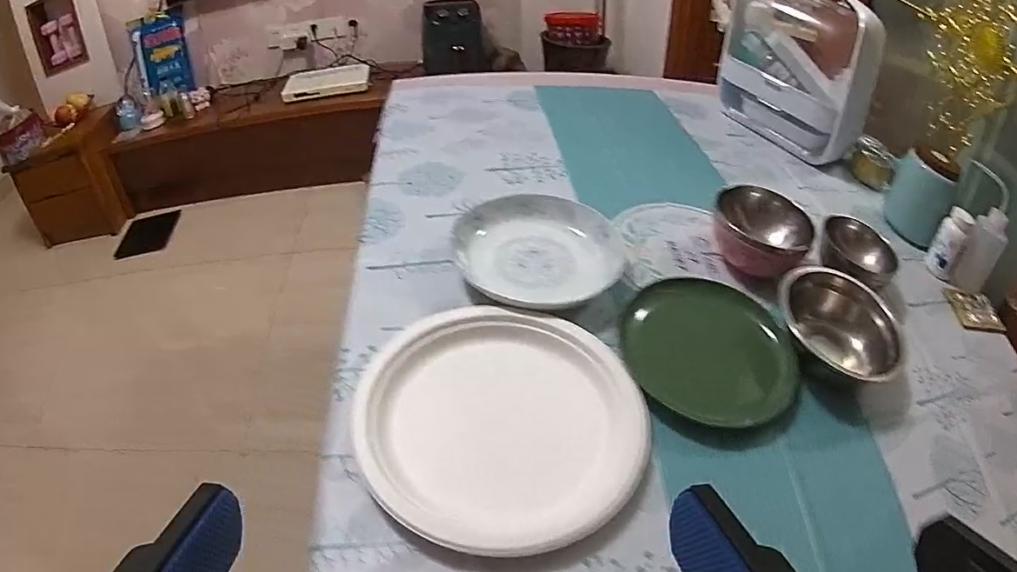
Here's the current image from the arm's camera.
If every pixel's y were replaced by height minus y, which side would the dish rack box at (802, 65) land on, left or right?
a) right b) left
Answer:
a
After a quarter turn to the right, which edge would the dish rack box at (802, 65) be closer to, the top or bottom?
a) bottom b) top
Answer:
a
